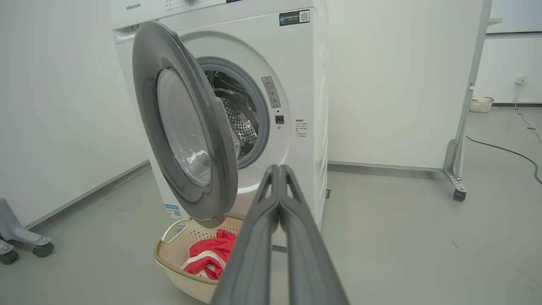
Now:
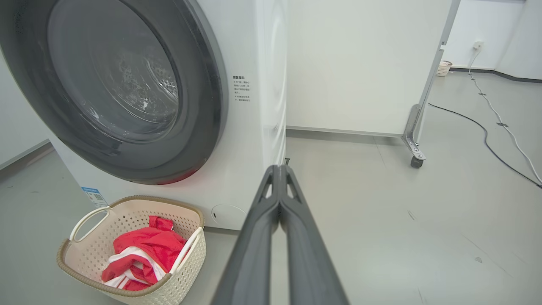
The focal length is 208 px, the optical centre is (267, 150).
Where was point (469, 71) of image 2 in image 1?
[515, 106]
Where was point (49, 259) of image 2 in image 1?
[133, 262]
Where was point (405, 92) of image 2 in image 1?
[439, 128]
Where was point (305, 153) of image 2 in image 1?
[346, 186]
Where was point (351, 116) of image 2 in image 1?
[388, 151]
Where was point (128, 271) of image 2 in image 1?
[203, 271]
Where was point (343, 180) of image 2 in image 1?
[384, 210]
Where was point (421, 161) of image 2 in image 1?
[464, 193]
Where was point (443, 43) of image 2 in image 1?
[472, 84]
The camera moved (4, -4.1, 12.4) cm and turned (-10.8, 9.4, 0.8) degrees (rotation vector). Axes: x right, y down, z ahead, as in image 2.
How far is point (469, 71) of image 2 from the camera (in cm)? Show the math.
Same point in image 1: (515, 106)
Lens distortion: too large to triangulate
Depth: about 221.6 cm
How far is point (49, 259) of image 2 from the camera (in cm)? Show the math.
Same point in image 1: (133, 262)
Lens distortion: too large to triangulate
Depth: about 52.5 cm
